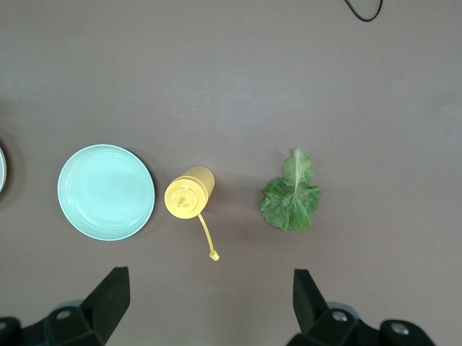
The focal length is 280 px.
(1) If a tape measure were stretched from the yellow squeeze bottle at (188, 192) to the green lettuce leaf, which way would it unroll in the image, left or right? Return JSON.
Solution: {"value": "right"}
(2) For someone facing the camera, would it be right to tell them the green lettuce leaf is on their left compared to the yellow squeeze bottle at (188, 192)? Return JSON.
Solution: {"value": "yes"}
